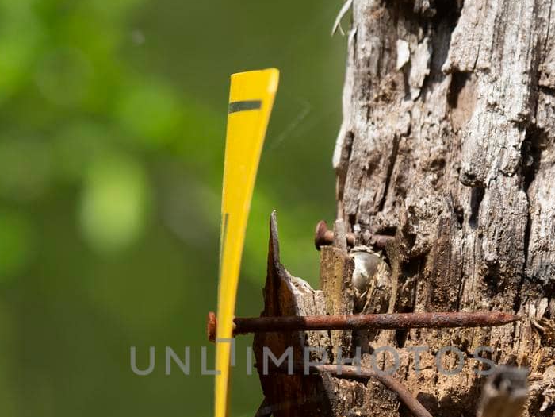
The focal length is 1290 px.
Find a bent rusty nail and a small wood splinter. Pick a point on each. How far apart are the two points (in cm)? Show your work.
Bent rusty nail: pixel (375, 321), depth ≈ 35.1 cm
Small wood splinter: pixel (499, 416), depth ≈ 28.4 cm
Gap in the image plane ≈ 3.3 cm
Depth gap = 35.1 - 28.4 = 6.7 cm
Straight-line distance = sqrt(gap in the image plane^2 + depth gap^2) = sqrt(3.3^2 + 6.7^2) = 7.5 cm
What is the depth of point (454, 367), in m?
0.358
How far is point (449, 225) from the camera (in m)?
0.365
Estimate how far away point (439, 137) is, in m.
0.369
